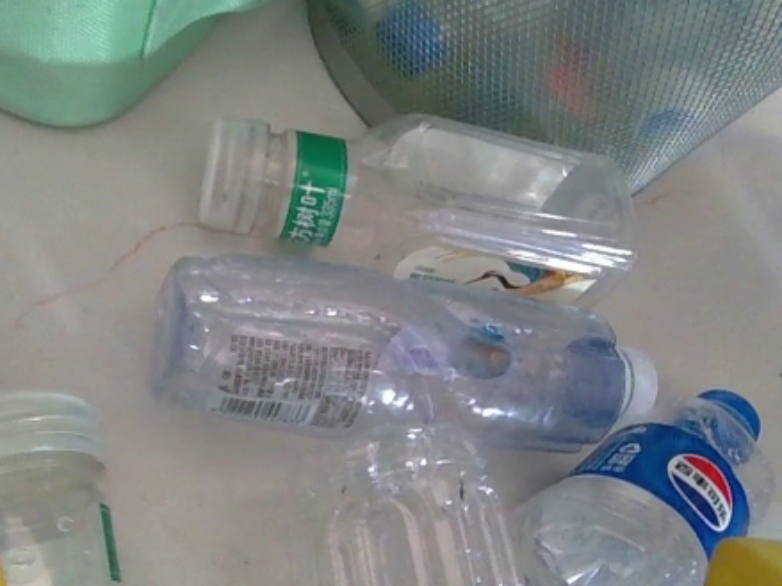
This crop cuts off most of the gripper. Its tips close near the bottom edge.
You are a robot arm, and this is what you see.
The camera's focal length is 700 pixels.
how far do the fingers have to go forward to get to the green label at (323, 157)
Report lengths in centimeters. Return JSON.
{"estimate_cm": 17.4}
